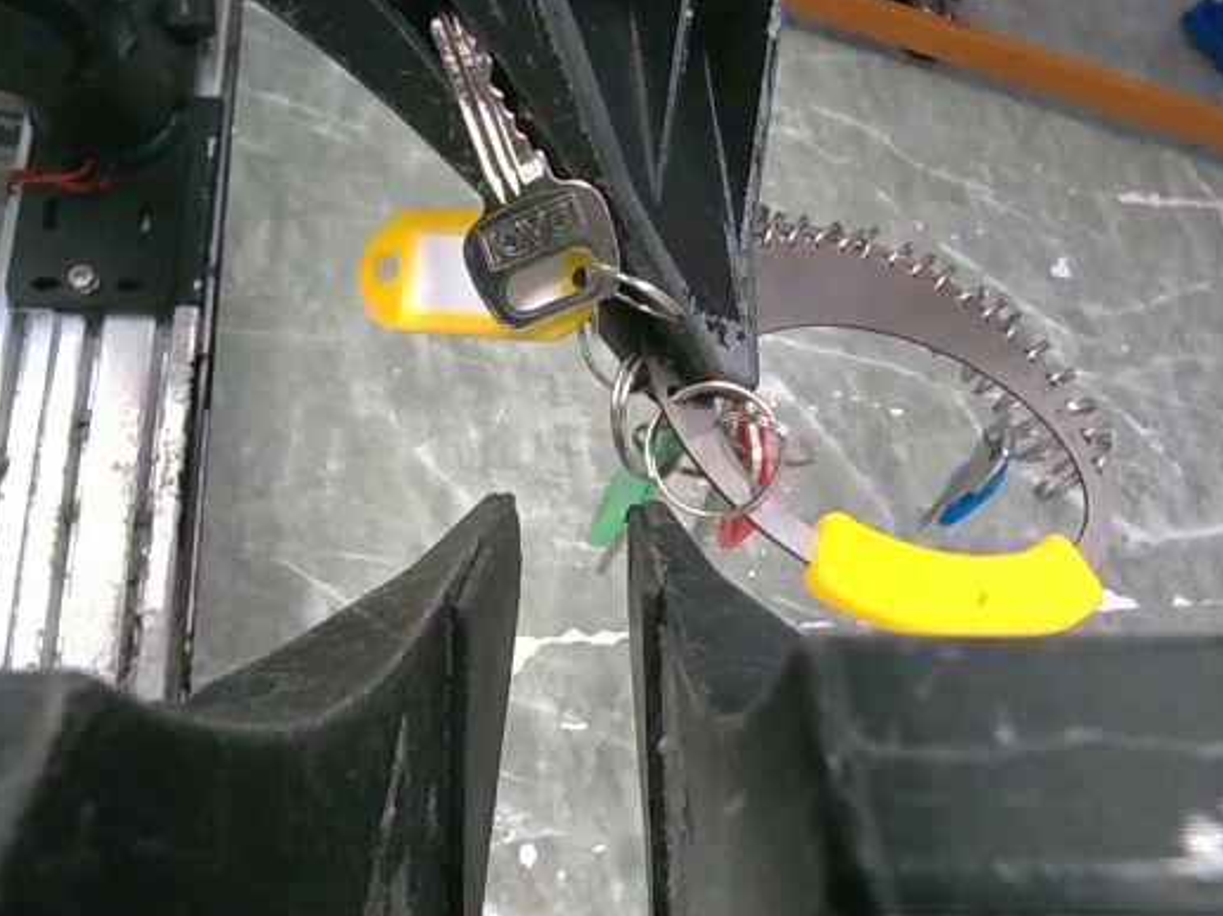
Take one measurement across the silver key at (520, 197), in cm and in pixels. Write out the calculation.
Actual size ~ 5.1 cm
Edges: (452, 18), (565, 312)
Apparent size = sqrt((565 - 452)**2 + (312 - 18)**2) = 315 px
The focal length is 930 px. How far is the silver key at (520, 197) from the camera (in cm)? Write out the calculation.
Depth = focal length * actual size / apparent size = 930 * 5.1 / 315 = 15.1 cm
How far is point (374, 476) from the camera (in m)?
0.41
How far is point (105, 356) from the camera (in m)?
0.41
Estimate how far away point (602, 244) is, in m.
0.15
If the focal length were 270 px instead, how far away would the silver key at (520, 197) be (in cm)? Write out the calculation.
Depth = focal length * actual size / apparent size = 270 * 5.1 / 315 = 4.4 cm
